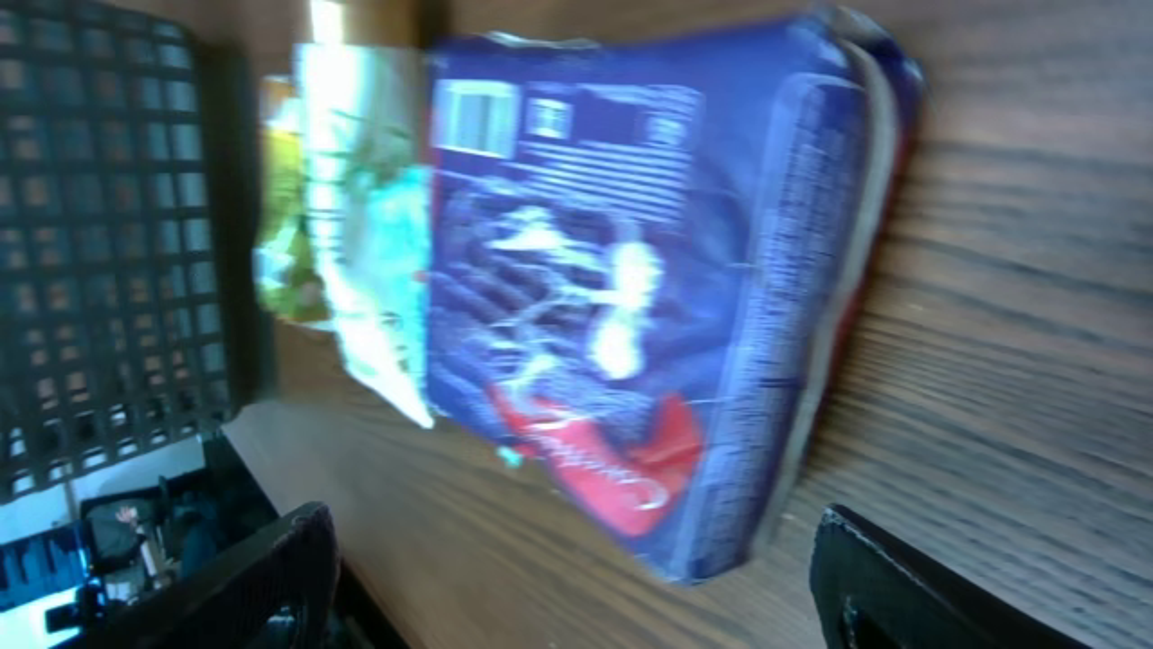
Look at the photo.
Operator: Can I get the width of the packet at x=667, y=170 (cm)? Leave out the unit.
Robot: 11.1
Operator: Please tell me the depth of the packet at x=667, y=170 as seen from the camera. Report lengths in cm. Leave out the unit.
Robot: 11.8
